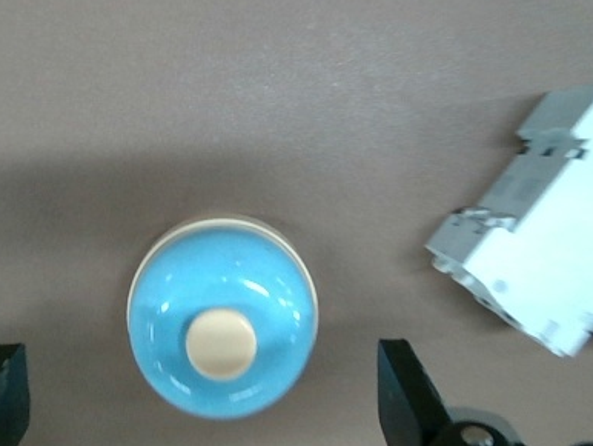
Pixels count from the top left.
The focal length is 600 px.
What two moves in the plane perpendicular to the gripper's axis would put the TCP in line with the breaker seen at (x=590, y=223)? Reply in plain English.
The alignment correction needed for the breaker seen at (x=590, y=223) in the gripper's frame is 11.4 cm right and 3.2 cm up.
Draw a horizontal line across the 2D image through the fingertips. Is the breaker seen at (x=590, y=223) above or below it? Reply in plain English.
The breaker seen at (x=590, y=223) appears above the fingertips in the 2D image.
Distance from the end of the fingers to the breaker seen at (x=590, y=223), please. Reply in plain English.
The Euclidean distance from the gripper fingertips to the breaker seen at (x=590, y=223) is 12.0 cm.
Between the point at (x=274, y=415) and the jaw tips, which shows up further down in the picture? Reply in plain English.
The point at (x=274, y=415) is further down in the picture.
